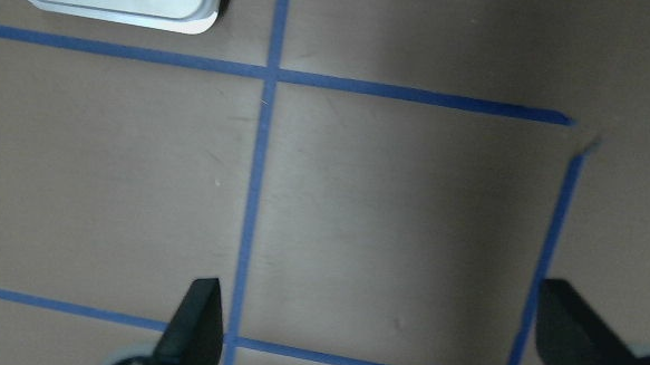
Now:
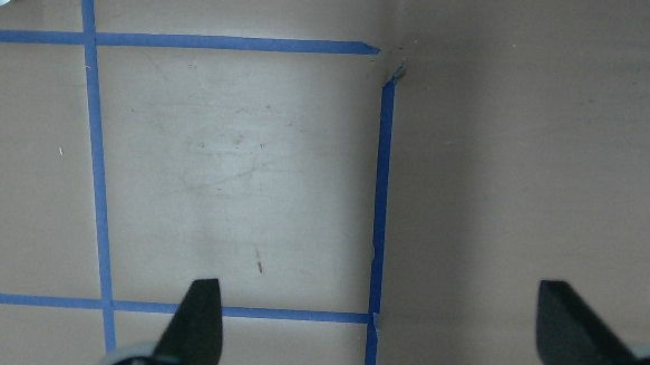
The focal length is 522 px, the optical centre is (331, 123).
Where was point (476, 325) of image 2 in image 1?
out of view
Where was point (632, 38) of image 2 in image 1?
out of view
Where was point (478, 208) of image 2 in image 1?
hidden
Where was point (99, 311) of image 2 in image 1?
hidden
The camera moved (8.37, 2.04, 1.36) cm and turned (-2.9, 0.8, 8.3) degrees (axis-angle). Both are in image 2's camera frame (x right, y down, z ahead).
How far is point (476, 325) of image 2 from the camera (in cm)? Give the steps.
In image 1: out of view, so can't triangulate
Depth ≈ 47.5 cm
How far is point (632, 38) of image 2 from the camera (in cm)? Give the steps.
In image 1: out of view, so can't triangulate
Depth ≈ 41.1 cm
